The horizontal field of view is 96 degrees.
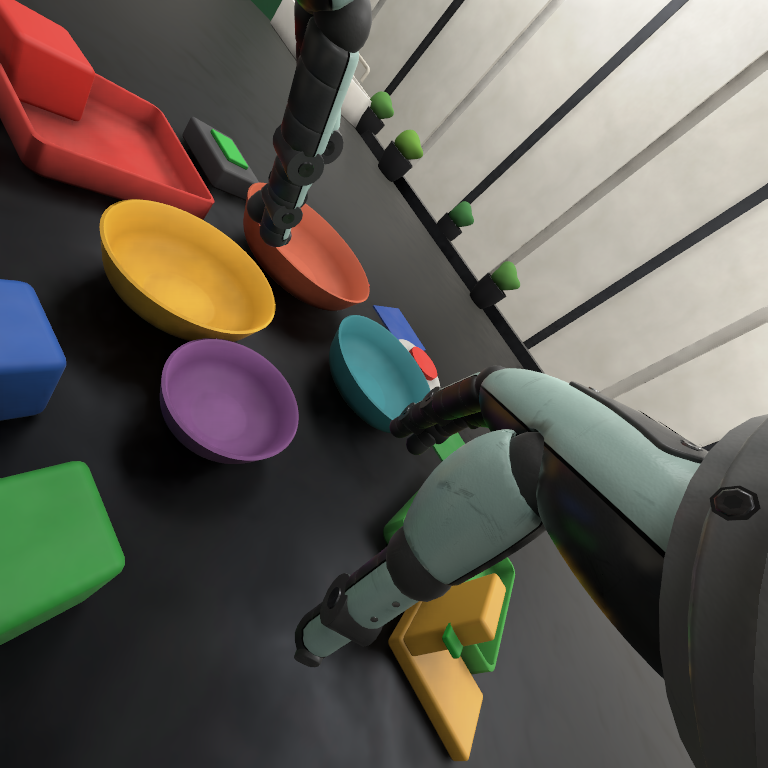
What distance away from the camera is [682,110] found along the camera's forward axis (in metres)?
2.304

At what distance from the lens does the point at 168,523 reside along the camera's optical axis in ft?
0.635

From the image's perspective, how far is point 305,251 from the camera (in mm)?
482

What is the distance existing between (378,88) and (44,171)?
403.9cm

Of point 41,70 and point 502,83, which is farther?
point 502,83

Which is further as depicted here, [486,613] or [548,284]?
[548,284]

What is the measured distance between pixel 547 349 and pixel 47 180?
3104 millimetres

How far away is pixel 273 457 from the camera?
27.0 cm

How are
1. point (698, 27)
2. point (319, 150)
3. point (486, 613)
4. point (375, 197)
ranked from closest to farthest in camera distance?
point (319, 150)
point (486, 613)
point (375, 197)
point (698, 27)

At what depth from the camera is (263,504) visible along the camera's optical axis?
242mm

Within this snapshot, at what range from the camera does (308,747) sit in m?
0.185

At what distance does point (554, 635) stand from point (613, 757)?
0.120 meters

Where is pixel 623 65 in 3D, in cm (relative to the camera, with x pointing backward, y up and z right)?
(-241.4, 225.4, 169.5)

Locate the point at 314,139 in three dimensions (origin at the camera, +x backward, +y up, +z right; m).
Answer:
(-0.104, 0.075, -0.021)

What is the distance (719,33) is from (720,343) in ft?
6.497

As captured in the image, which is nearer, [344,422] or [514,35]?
[344,422]

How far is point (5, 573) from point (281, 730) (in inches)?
6.17

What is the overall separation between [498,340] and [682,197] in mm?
2204

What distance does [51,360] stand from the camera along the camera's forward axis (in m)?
0.151

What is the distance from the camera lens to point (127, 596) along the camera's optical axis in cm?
16.5

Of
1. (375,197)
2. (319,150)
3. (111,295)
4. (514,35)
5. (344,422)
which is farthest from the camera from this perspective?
(514,35)

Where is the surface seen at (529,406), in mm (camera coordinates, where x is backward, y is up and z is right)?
(-83, -5, 35)

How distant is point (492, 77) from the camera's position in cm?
286.7
